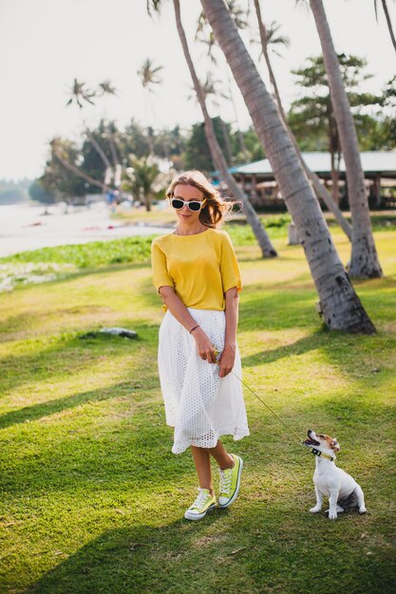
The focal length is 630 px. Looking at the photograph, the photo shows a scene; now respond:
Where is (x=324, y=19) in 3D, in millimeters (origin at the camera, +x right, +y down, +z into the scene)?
(2329, -5123, 11617)

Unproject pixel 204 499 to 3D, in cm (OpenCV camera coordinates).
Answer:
(4, 132, 409)

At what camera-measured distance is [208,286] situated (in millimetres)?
3904

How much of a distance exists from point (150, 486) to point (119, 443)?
0.95 metres

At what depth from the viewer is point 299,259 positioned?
777 inches

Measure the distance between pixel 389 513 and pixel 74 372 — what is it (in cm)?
490

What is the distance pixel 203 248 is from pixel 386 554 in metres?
2.04

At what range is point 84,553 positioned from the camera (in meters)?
3.76

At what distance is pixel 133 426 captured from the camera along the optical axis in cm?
589

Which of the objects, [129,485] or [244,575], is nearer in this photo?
[244,575]

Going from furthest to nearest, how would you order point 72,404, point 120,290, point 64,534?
point 120,290, point 72,404, point 64,534

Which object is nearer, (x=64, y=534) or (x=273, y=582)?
(x=273, y=582)

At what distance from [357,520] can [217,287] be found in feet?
5.52

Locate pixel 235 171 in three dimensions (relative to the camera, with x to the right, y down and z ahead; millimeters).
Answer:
(3053, -10113, 50625)

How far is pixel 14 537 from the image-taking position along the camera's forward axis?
157 inches

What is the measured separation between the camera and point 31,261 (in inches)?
920

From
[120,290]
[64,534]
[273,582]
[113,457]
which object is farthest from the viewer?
[120,290]

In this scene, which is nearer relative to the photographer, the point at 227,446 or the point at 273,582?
the point at 273,582

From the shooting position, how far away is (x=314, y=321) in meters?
9.98

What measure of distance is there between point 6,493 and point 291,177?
5.34 meters

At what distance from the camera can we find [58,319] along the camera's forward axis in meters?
12.1

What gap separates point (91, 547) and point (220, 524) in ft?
2.66

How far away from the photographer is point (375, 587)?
10.6 feet
